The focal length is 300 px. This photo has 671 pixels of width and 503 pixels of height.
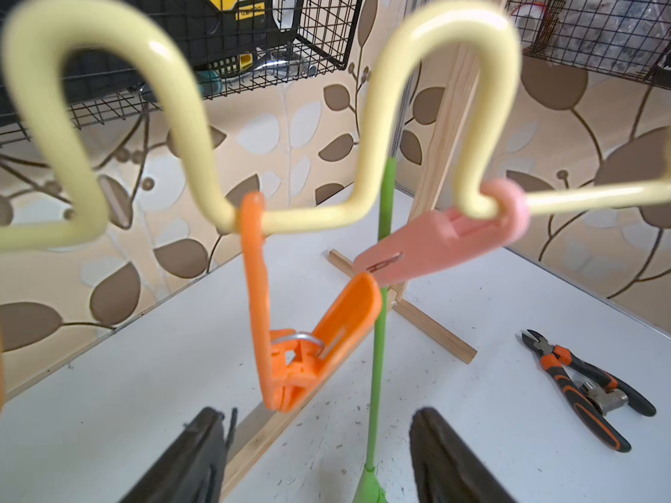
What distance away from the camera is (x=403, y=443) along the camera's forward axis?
0.368m

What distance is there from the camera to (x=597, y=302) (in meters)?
0.539

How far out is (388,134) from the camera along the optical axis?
5.0cm

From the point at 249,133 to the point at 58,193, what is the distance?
25.3cm

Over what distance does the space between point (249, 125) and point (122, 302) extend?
0.317 m

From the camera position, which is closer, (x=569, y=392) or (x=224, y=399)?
(x=224, y=399)

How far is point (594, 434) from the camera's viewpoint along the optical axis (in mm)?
394

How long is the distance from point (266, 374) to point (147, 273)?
0.450 m

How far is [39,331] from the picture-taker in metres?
0.370

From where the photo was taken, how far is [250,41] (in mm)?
223

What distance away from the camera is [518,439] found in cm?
38.3

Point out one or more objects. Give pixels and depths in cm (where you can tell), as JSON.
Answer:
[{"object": "pink end clip", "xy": [441, 238], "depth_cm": 8.3}, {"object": "orange clip", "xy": [295, 348]}]

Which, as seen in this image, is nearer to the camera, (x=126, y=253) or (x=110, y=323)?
(x=126, y=253)

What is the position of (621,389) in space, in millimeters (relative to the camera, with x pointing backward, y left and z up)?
(-420, -379, -172)

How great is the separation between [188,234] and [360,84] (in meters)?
0.427

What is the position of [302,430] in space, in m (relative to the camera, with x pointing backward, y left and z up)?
(-0.367, 0.041, -0.205)

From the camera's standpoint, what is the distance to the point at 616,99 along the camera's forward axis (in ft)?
1.592

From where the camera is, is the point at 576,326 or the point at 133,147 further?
the point at 576,326
